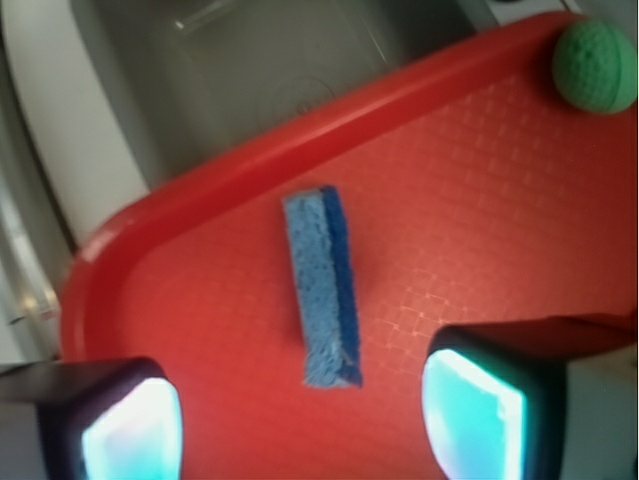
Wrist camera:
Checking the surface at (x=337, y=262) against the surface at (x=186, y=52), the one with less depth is the surface at (x=337, y=262).
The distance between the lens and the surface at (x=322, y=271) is 4.4 in.
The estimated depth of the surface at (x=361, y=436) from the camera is 5.3 in.
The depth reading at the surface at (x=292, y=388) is 5.4 in.
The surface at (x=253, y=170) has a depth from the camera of 5.0 in.
